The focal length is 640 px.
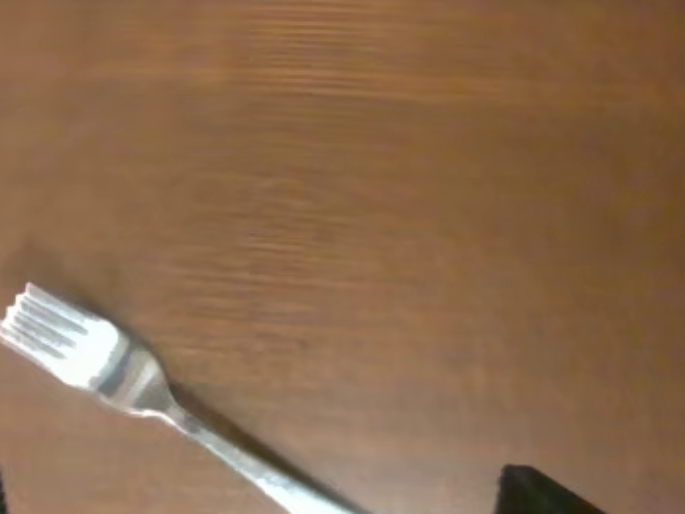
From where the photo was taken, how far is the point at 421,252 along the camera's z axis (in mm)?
261

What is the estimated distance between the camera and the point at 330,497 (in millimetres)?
253

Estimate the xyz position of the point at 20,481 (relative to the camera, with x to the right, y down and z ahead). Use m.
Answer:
(-0.126, 0.089, 0.233)

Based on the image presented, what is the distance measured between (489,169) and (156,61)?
0.459 feet

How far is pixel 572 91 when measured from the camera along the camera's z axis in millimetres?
273

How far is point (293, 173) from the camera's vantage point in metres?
0.25

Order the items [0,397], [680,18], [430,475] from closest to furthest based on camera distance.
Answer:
1. [0,397]
2. [430,475]
3. [680,18]

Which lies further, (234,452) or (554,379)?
(554,379)

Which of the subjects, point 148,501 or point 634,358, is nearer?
point 148,501

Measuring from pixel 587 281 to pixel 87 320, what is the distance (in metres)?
0.20

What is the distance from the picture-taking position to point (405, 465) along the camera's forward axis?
258 mm

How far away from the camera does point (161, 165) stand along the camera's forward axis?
0.804 ft

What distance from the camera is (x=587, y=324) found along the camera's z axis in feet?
0.89

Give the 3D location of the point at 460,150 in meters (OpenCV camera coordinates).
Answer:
(0.046, -0.043, 0.265)

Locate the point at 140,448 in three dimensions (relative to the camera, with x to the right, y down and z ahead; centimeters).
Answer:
(-7.9, 7.5, 24.1)

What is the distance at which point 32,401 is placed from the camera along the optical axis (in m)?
0.23

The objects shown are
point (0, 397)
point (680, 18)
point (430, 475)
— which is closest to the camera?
point (0, 397)

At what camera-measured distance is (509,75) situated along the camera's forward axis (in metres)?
0.27

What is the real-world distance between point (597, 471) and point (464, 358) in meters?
0.07

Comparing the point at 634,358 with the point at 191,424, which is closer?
the point at 191,424

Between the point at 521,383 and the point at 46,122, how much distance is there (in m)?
0.22

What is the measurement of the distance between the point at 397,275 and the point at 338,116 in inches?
2.65

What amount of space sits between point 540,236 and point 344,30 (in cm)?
11.4
